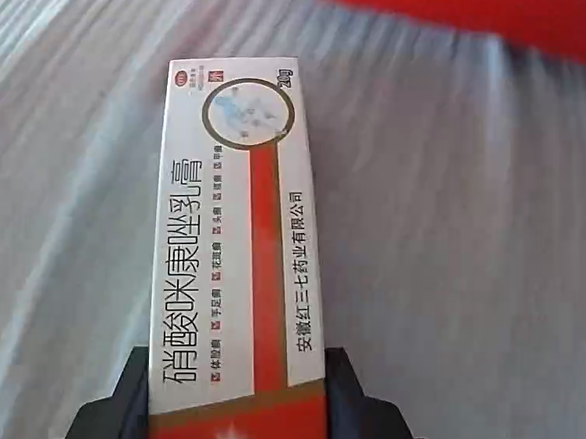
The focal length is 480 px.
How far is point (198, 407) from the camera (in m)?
0.101
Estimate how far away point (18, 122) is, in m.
0.167
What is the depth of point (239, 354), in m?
0.105
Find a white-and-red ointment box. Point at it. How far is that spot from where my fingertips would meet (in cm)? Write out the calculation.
Where the fingertips would meet: at (242, 367), depth: about 12.9 cm
White-and-red ointment box: at (237, 295), depth: about 11.1 cm
Forward = object depth - fingertip depth = 11.1 - 12.9 = -1.8 cm
Right of the fingertips: about -0.1 cm
Down from the fingertips: about -2.2 cm
Distance = sqrt(forward^2 + right^2 + down^2) = sqrt((-1.8)^2 + (-0.1)^2 + (-2.2)^2) = 2.8 cm
